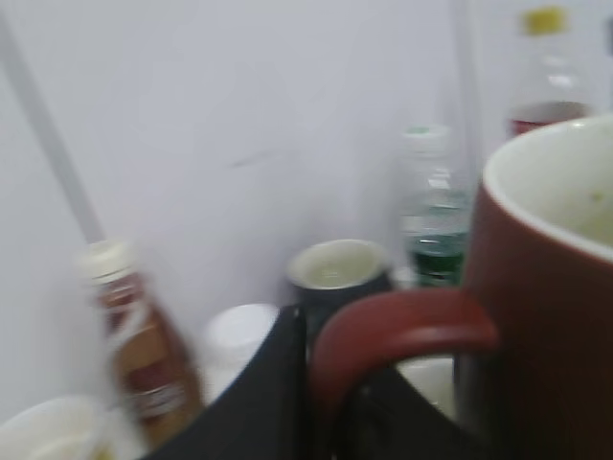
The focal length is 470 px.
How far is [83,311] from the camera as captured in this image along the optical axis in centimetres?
37.8

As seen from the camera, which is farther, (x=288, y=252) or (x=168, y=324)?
(x=288, y=252)

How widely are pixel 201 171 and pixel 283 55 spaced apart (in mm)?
120

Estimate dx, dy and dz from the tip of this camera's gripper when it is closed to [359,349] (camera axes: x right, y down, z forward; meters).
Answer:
(0.006, -0.010, -0.046)

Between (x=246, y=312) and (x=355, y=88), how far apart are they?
0.254 meters

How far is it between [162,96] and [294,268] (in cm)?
17.1

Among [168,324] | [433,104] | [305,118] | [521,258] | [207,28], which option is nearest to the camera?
[521,258]

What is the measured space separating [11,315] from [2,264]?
41 millimetres

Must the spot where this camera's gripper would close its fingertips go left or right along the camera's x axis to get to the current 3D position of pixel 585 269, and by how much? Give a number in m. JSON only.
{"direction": "right", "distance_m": 0.031}

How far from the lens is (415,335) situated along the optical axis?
72 millimetres

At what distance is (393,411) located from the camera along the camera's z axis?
73 mm

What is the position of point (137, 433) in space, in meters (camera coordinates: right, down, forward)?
(-0.123, 0.160, 0.346)

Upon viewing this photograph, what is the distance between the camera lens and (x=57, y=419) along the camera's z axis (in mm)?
296

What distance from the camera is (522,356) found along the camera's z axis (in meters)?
0.068

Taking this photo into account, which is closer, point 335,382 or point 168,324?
point 335,382

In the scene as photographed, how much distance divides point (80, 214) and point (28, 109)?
81 mm

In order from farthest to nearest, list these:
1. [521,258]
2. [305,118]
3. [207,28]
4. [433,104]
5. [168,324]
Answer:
[433,104]
[305,118]
[207,28]
[168,324]
[521,258]

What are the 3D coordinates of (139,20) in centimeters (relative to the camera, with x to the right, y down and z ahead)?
(-12.3, -14.1, 34.8)

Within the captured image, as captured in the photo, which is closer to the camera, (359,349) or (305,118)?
(359,349)

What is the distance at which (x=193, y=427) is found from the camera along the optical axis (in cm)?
6.8

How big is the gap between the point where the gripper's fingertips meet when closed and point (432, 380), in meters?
0.159

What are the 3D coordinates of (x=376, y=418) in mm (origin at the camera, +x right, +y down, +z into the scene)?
(10, 31, 71)

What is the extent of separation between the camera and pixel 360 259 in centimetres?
39.5

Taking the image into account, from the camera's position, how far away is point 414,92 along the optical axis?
0.470 m

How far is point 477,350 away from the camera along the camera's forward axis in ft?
0.236

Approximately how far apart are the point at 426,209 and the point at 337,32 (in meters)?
0.178

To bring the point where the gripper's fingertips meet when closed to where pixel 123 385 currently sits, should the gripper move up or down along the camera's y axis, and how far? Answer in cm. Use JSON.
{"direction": "down", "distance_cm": 8.5}
